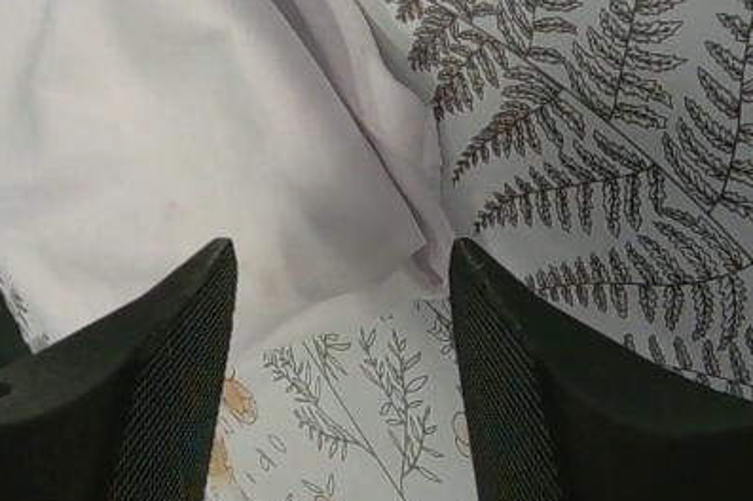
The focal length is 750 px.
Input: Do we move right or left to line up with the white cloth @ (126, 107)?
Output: Left.
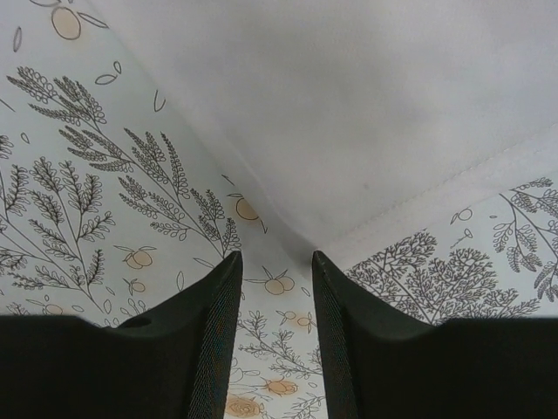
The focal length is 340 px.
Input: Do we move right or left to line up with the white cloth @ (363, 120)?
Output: Right.
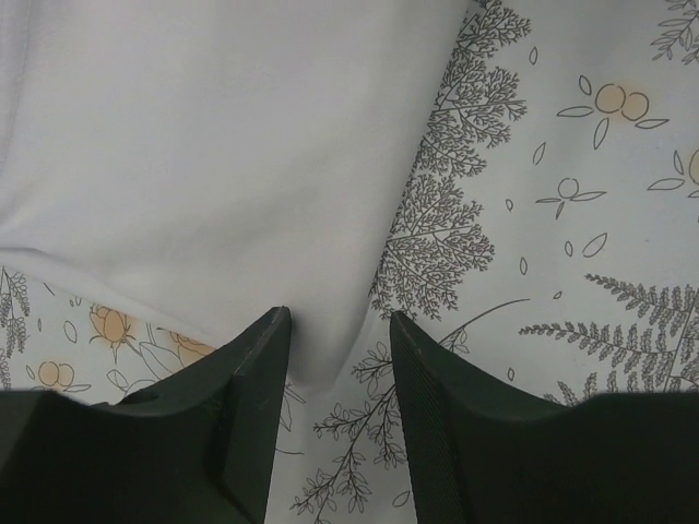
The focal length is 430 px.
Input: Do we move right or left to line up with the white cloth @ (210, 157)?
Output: Left.
